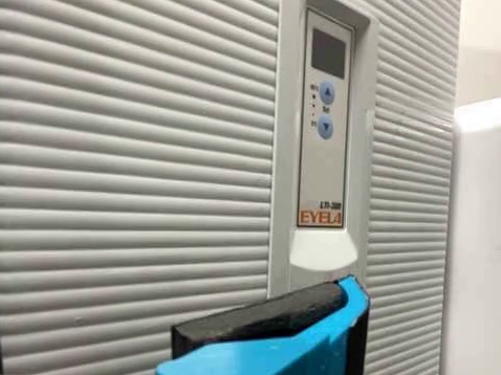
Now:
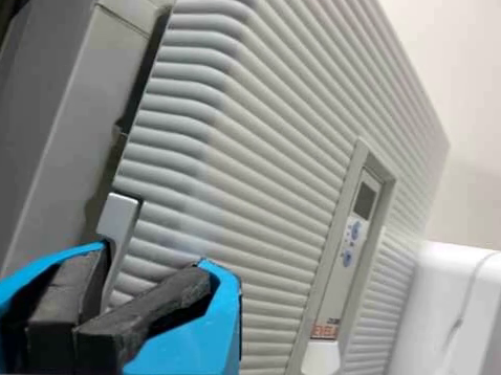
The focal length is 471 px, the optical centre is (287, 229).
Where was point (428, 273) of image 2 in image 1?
[472, 139]
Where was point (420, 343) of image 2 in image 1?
[483, 219]
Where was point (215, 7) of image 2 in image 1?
out of view
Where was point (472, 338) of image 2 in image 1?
out of view
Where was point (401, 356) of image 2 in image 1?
[464, 242]
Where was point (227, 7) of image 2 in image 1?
out of view
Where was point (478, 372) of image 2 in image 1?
out of view
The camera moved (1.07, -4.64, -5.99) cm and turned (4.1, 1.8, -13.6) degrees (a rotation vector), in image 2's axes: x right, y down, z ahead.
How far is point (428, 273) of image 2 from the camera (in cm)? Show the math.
Same point in image 1: (472, 139)
Lens distortion: small
With the camera's turn undone = (472, 139) rotated by (-4.1, -1.8, 13.6) degrees = (466, 217)
Parallax in y = 217 − 273 = -56 px
Pixels from centre = 217 − 229 = -12 px
Depth = (focal length × move down − pixels from centre × move ahead) ÷ parallax = (471 × (-4.64) − (-12) × (-5.99)) ÷ (-56) = (-2185.44 − 71.88) ÷ (-56) = -2257.32 ÷ (-56) = 40.3 cm
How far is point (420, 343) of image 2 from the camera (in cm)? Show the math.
Same point in image 1: (483, 219)
Lens distortion: small
With the camera's turn undone = (483, 219) rotated by (-4.1, -1.8, 13.6) degrees = (460, 297)
Parallax in y = 297 − 343 = -46 px
Pixels from centre = 297 − 229 = 68 px
Depth = (focal length × move down − pixels from centre × move ahead) ÷ parallax = (471 × (-4.64) − 68 × (-5.99)) ÷ (-46) = (-2185.44 − (-407.32)) ÷ (-46) = -1778.12 ÷ (-46) = 38.7 cm
